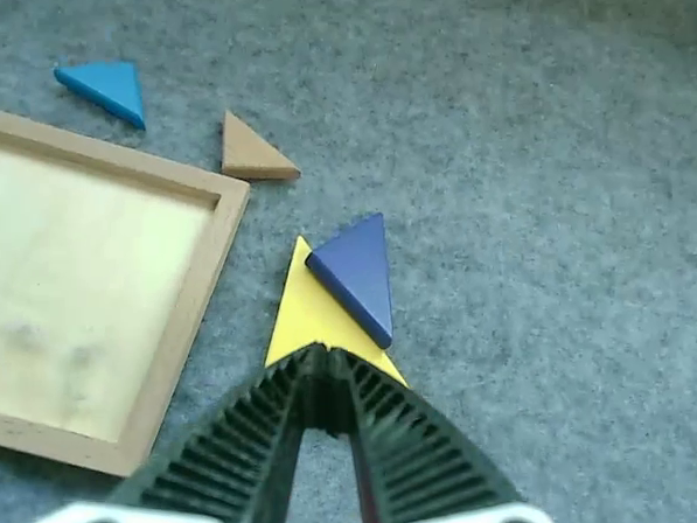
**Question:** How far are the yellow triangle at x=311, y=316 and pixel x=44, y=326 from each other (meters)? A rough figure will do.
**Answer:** About 0.10 meters

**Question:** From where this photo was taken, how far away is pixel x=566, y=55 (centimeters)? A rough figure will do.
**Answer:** About 32 centimeters

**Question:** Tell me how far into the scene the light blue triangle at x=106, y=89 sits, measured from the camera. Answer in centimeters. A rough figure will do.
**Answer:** About 24 centimeters

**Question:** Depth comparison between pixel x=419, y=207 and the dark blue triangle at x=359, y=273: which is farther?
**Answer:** Pixel x=419, y=207

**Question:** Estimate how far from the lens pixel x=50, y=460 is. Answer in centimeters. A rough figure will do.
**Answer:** About 18 centimeters

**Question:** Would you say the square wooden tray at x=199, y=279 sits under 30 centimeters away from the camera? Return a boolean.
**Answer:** True

